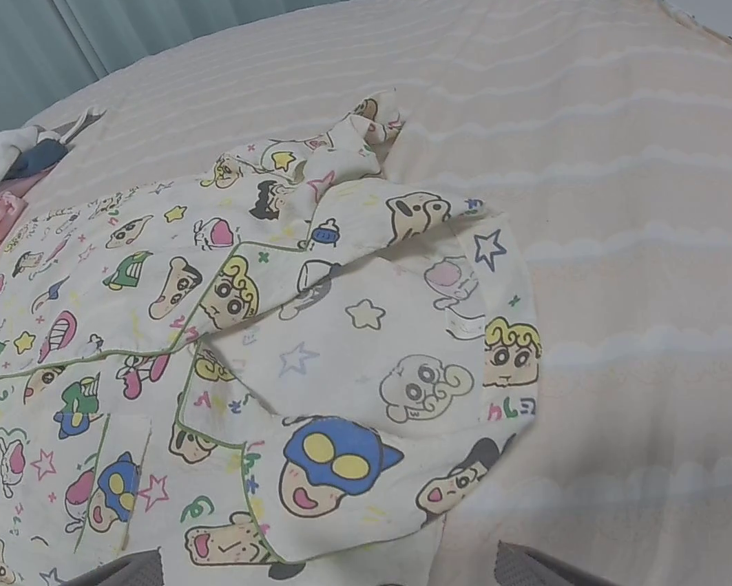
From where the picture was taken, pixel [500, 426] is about 13.6 cm away.
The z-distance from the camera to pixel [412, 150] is 32.1 cm.
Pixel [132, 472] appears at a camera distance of 16.7 cm.
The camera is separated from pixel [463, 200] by 22.5 cm.
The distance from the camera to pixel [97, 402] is 19.6 cm.
